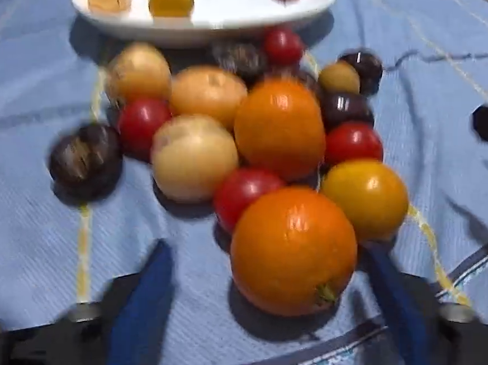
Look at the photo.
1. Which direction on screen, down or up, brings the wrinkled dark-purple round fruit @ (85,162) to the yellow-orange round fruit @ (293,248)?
down
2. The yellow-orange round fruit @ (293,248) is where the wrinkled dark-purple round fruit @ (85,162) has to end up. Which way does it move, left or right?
right
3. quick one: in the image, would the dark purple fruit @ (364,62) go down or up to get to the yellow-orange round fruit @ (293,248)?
down
